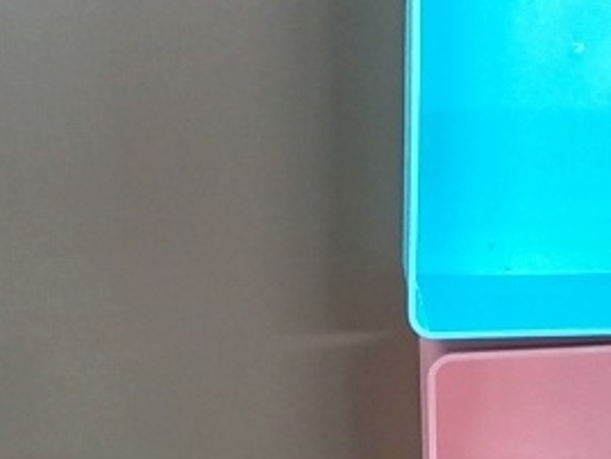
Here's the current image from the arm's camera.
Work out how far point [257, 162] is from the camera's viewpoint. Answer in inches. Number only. 22.9
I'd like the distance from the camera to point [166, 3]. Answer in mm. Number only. 560
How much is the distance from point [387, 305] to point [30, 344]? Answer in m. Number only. 0.246
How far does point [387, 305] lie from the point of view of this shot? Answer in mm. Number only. 603
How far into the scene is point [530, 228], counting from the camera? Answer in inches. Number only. 23.4
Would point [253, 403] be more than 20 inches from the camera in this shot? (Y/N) Y
